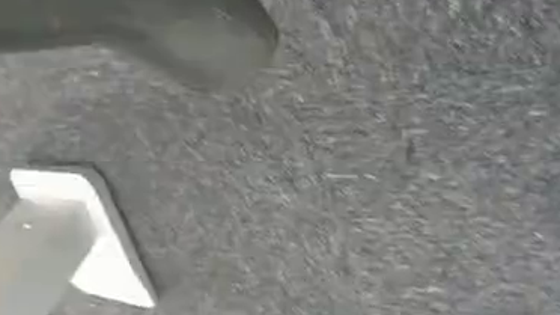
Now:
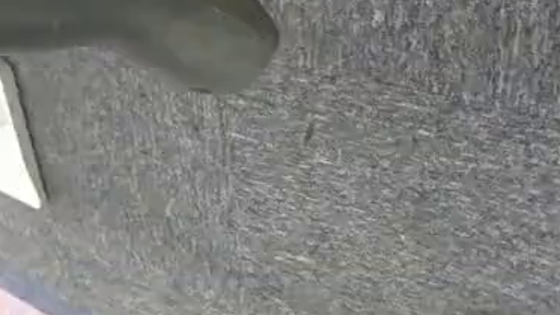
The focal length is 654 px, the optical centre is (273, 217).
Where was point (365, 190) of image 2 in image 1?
[485, 195]
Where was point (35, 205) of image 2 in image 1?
[147, 305]
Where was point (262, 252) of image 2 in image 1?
[387, 293]
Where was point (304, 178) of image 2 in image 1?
[415, 201]
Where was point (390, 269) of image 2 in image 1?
[533, 274]
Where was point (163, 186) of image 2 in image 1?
[269, 250]
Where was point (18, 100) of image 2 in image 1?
[113, 203]
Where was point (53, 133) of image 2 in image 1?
[151, 227]
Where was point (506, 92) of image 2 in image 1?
out of view
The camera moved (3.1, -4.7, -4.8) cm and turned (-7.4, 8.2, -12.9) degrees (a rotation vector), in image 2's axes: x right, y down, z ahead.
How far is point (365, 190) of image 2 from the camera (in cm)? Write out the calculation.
In image 1: (485, 195)
Lens distortion: small
With the camera's turn undone = (485, 195) rotated by (7.4, -8.2, 12.9) degrees = (396, 149)
Disparity in y = 149 - 190 = -41 px
Pixels from centre = 149 - 217 = -68 px
Depth = (focal length * move down - pixels from centre * move ahead) / disparity = (654 * (-4.7) - (-68) * (-4.8)) / (-41) = (-3073.8 - 326.4) / (-41) = -3400.2 / (-41) = 82.9 cm
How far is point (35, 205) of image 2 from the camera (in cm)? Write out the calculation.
In image 1: (147, 305)
Lens distortion: small
With the camera's turn undone = (147, 305) rotated by (7.4, -8.2, 12.9) degrees = (41, 180)
Disparity in y = 180 - 205 = -25 px
Pixels from centre = 180 - 217 = -37 px
Depth = (focal length * move down - pixels from centre * move ahead) / disparity = (654 * (-4.7) - (-37) * (-4.8)) / (-25) = (-3073.8 - 177.6) / (-25) = -3251.4 / (-25) = 130.1 cm
